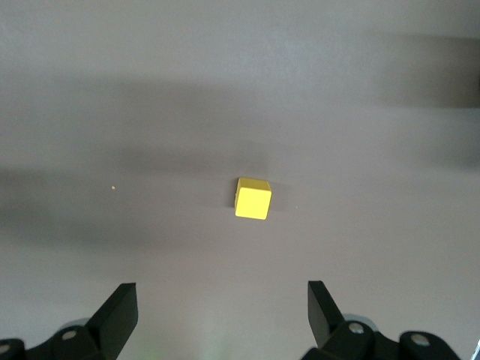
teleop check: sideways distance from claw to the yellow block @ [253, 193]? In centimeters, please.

right 3.2

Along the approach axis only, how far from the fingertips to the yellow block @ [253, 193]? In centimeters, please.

28.3

